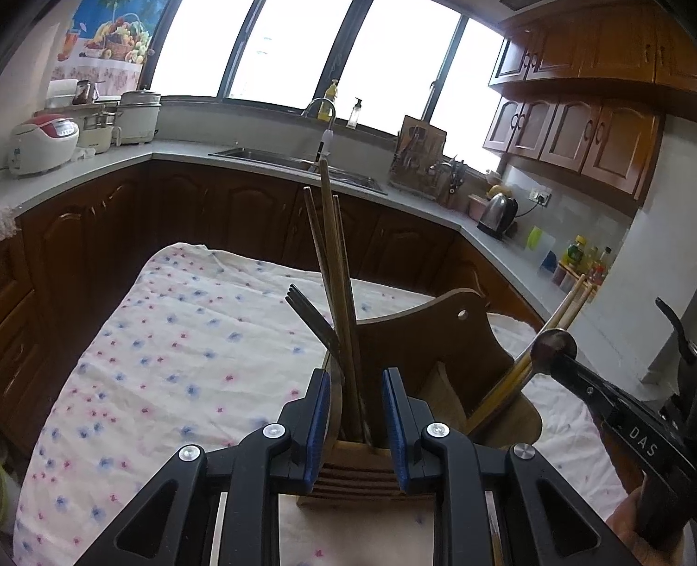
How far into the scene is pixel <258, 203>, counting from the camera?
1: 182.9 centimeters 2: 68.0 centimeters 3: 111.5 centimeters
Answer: 3
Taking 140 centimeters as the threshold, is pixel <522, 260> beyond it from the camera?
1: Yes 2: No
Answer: 2
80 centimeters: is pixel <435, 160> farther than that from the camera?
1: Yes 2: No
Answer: 1
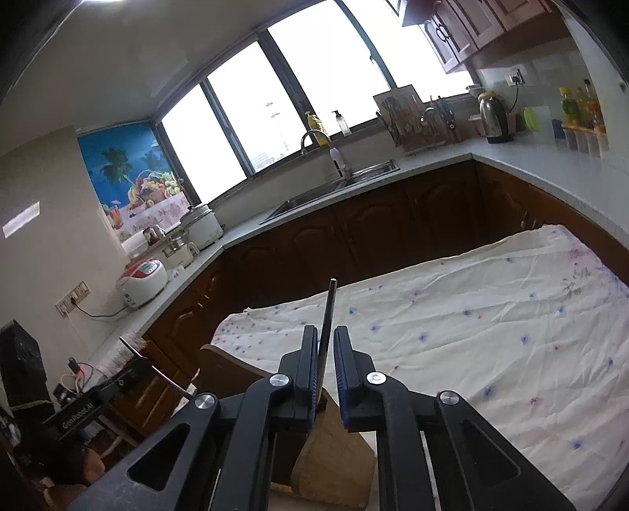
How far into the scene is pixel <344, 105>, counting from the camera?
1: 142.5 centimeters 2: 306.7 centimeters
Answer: 1
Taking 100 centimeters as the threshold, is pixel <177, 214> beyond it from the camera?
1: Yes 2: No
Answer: 1
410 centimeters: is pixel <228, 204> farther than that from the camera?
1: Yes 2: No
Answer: 2
